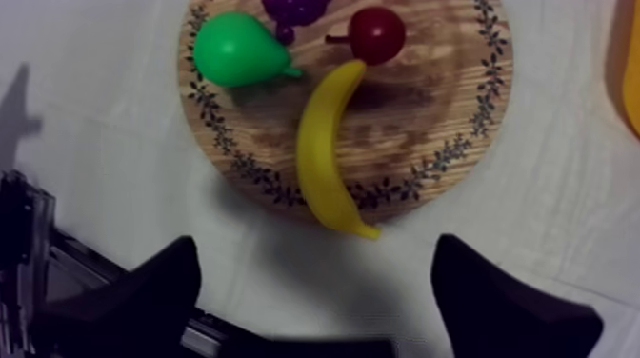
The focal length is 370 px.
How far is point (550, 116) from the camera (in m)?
0.302
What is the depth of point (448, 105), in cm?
30.3
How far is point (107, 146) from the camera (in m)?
0.334
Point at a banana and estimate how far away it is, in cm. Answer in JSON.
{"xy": [325, 193], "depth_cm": 28.1}
